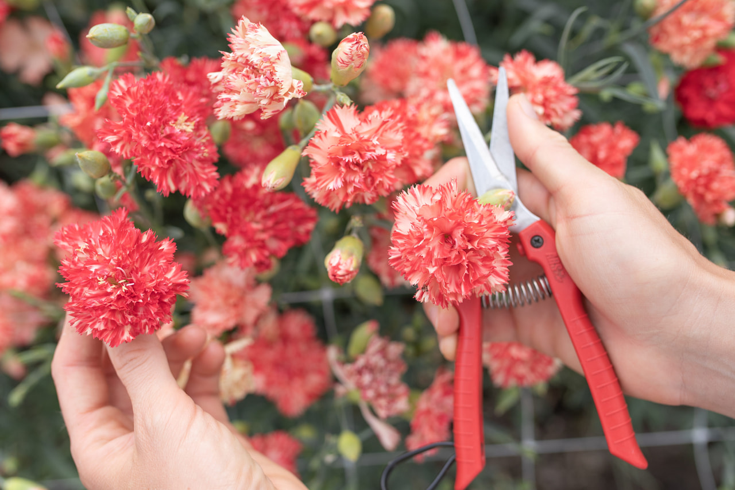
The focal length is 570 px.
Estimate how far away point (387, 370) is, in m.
0.33
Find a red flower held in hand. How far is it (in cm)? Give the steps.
Location: (118, 279)
Edge pixels: (74, 224), (158, 327)
Size in pixels = √((158 - 74)² + (327 - 224)²) = 133 px
True size ≈ 5.1 cm
Depth = focal length × true size / size in pixels = 570 × 5.1 / 133 = 21.9 cm
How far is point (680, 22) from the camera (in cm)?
31.8
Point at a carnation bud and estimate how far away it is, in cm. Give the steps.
Location: (349, 59)
Edge pixels: (336, 84), (362, 33)
Size in pixels = √((362 - 336)² + (84 - 33)²) = 57 px
True size ≈ 2.3 cm
Depth = focal length × true size / size in pixels = 570 × 2.3 / 57 = 23.0 cm
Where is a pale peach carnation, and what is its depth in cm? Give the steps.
Location: (449, 243)
Edge pixels: (393, 202), (503, 285)
Size in pixels = √((503 - 393)² + (285 - 202)²) = 138 px
True size ≈ 5.3 cm
Depth = focal length × true size / size in pixels = 570 × 5.3 / 138 = 21.9 cm
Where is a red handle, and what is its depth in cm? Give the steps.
Location: (584, 346)
Edge pixels: (533, 224), (637, 467)
Size in pixels = √((637 - 533)² + (467 - 224)²) = 264 px
True size ≈ 11.8 cm
Depth = focal length × true size / size in pixels = 570 × 11.8 / 264 = 25.5 cm
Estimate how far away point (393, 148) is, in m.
0.23
